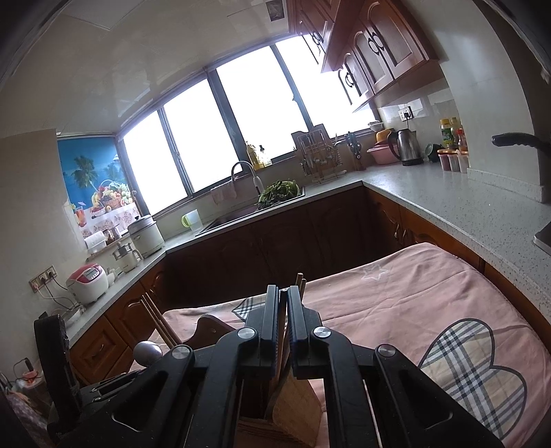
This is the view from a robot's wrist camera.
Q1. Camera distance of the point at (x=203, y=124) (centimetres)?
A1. Roughly 179.8 cm.

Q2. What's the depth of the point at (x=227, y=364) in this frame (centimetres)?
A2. Roughly 6.1 cm from the viewpoint.

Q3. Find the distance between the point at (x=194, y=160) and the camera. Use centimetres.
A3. 193.5 cm.

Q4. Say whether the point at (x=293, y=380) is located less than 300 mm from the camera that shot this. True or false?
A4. true

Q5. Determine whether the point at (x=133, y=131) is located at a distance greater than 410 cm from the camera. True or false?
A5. false

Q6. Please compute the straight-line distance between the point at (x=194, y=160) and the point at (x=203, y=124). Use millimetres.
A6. ~378 mm

